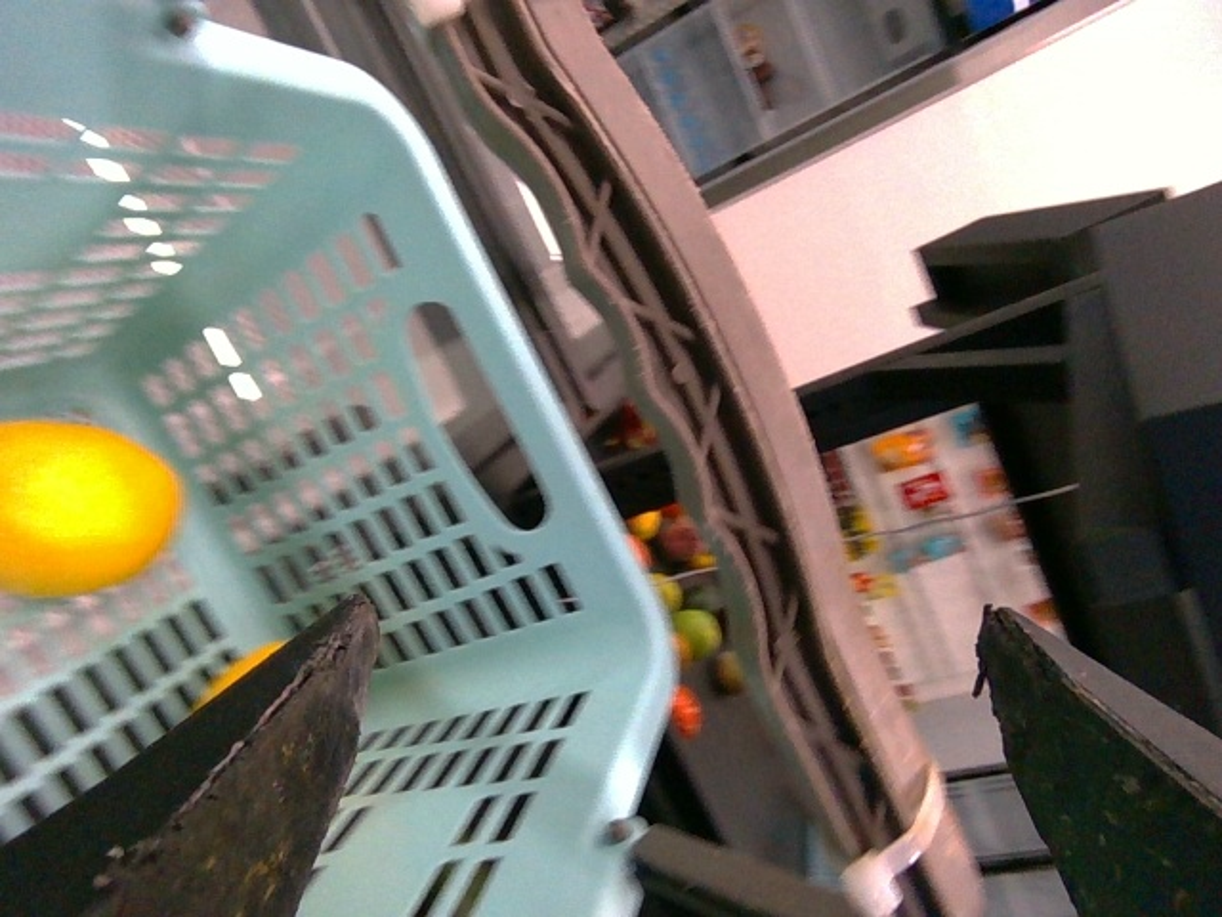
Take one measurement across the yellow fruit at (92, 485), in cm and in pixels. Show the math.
Actual size ≈ 6.6 cm
Edge pixels: (92, 426), (92, 593)
Apparent size = 593 − 426 = 167 px
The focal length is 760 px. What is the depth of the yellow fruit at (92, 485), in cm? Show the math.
Distance = focal length × actual size ÷ apparent size = 760 × 6.6 ÷ 167 = 30.0 cm
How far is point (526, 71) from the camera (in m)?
0.10
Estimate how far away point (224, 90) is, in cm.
23.0
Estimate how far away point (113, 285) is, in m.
0.30
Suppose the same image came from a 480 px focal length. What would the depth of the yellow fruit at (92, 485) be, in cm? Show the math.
Distance = focal length × actual size ÷ apparent size = 480 × 6.6 ÷ 167 = 19.0 cm
